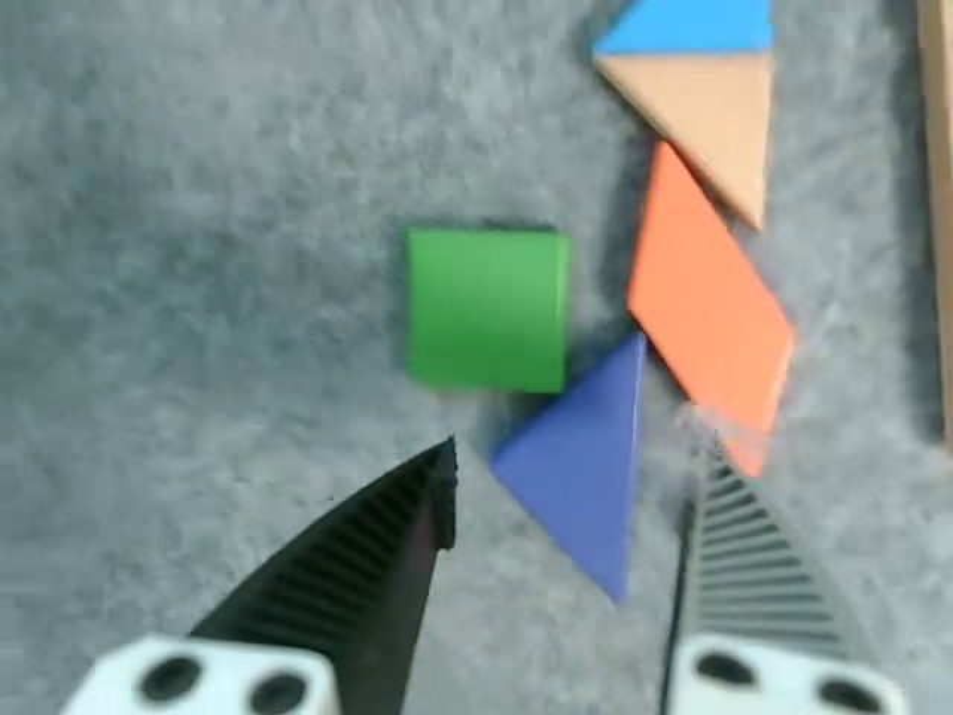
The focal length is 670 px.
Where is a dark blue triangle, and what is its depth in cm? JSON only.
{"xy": [584, 461], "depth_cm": 15.4}
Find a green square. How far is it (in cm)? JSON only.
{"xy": [487, 309], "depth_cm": 15.0}
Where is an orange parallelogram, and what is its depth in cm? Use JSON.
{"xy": [711, 316], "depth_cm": 14.4}
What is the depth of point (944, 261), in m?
0.14
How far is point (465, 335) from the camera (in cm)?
15.2
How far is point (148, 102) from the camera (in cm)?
16.1
